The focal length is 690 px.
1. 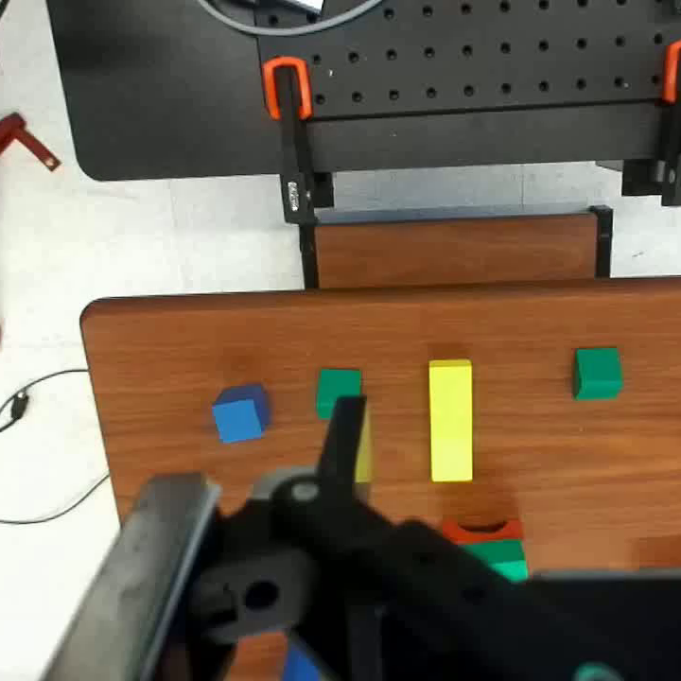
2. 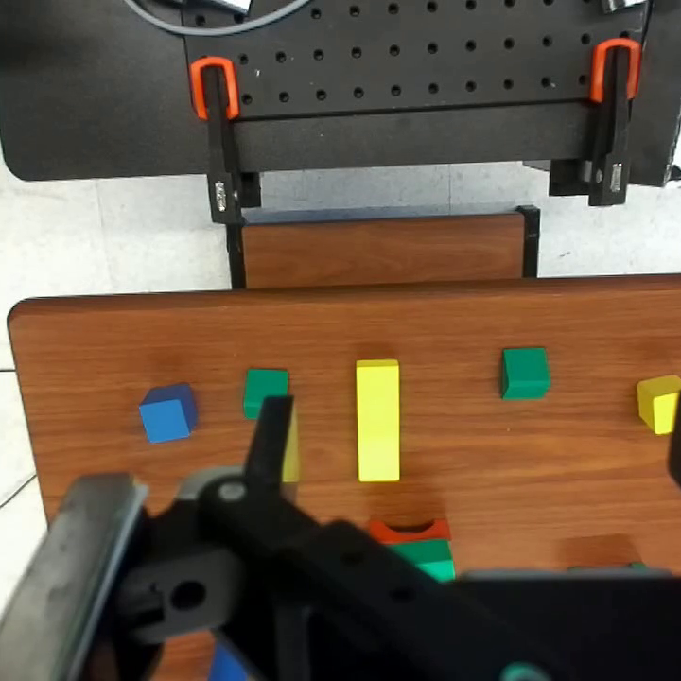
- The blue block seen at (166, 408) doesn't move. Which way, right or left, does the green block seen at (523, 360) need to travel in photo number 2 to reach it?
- left
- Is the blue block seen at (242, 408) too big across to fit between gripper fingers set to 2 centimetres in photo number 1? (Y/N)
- Y
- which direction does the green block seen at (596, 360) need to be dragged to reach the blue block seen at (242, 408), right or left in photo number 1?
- left
